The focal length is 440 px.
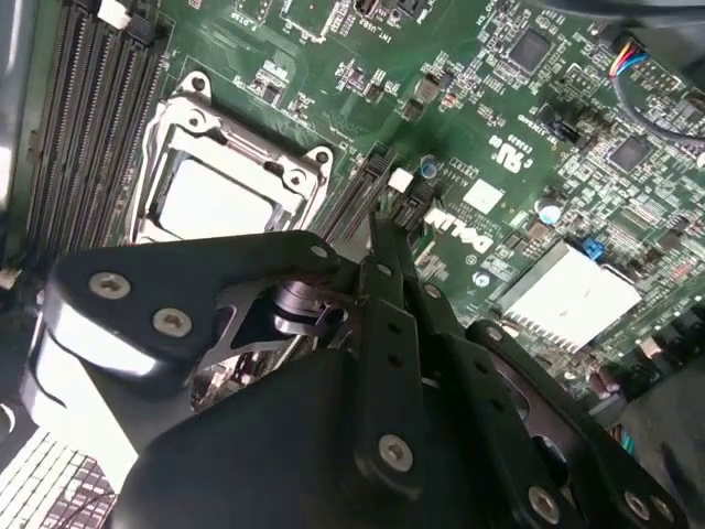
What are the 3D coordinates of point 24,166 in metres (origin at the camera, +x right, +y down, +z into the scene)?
(-0.149, -0.043, 0.198)

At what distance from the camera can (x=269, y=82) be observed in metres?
0.17

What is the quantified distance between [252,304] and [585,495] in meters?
0.09

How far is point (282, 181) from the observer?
0.18 metres

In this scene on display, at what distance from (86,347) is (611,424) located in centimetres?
24.1

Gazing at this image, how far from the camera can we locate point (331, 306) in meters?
0.12

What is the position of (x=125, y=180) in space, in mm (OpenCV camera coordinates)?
(-102, -37, 196)

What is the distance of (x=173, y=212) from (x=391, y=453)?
16.4 centimetres

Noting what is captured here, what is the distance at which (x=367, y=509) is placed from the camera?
0.203 ft

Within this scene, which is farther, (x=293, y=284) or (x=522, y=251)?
(x=522, y=251)

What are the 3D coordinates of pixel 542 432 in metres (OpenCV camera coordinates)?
(0.046, 0.041, 0.103)

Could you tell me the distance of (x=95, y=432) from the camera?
0.07 meters

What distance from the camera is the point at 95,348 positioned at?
0.227ft

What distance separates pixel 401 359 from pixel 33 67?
0.614ft

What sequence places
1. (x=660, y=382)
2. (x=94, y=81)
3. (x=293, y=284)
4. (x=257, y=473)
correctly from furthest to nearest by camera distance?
(x=660, y=382)
(x=94, y=81)
(x=293, y=284)
(x=257, y=473)

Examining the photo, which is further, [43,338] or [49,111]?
[49,111]

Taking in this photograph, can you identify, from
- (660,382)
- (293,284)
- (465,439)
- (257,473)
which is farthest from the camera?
(660,382)

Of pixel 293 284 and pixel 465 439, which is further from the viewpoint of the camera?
pixel 293 284

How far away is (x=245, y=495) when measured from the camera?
0.189ft

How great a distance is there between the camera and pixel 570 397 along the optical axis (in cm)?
11.0

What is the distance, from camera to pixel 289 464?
6.4cm

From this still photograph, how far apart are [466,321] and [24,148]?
0.22 m
